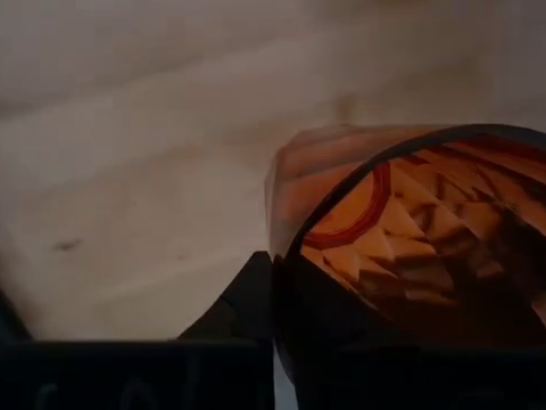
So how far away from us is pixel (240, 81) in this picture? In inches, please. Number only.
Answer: 9
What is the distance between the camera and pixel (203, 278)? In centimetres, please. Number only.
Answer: 29
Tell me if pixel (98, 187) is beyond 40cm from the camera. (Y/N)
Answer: N.
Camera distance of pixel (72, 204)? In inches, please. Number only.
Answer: 9
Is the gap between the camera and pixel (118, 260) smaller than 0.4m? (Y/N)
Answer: Y.
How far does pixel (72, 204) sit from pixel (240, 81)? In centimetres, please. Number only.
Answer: 14
